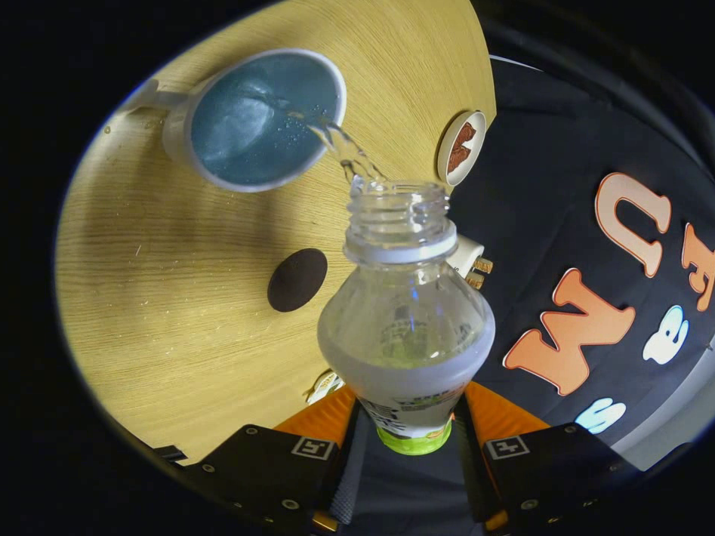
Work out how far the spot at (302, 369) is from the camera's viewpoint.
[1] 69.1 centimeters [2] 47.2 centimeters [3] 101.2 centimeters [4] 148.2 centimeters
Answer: [2]
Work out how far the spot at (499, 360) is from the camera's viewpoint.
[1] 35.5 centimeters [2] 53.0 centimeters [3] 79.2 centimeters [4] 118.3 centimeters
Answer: [2]
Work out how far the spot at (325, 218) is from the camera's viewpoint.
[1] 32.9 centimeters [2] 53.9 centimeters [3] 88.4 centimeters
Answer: [1]
